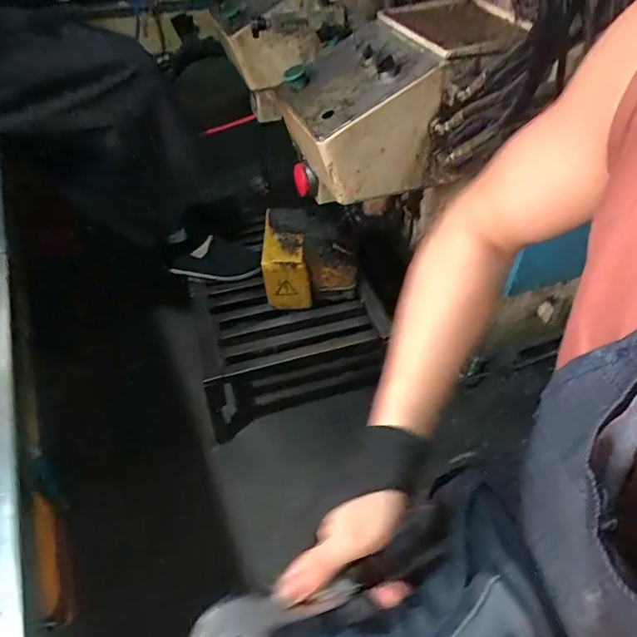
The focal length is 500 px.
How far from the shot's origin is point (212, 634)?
299mm

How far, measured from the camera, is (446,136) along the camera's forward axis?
784mm

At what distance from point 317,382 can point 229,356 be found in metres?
0.30

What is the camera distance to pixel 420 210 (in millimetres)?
1290

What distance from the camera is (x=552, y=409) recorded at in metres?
0.35

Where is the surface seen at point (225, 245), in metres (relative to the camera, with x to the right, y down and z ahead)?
(-0.251, -0.197, 1.353)

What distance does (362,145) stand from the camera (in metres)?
0.78

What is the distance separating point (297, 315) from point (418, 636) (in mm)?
884

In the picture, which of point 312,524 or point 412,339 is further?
point 312,524

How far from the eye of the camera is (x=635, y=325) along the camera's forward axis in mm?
258

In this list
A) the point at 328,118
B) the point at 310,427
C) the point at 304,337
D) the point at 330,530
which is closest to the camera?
the point at 330,530

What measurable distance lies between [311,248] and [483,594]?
0.89m

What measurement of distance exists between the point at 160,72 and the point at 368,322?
3.100 feet

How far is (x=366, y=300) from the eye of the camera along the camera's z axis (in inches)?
49.01

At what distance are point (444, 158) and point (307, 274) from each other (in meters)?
0.45

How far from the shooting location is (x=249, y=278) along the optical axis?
1301mm

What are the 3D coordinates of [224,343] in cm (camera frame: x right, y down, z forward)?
(-22.0, 5.9, 116.5)

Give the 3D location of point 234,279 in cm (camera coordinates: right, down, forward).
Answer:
(-21.7, -10.0, 129.6)

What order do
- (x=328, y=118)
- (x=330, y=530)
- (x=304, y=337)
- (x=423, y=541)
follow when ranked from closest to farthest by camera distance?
(x=330, y=530)
(x=423, y=541)
(x=328, y=118)
(x=304, y=337)

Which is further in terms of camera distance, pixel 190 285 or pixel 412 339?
pixel 190 285

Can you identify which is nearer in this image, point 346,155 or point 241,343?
point 346,155

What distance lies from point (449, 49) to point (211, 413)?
0.93 meters

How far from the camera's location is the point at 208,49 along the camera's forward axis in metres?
1.48
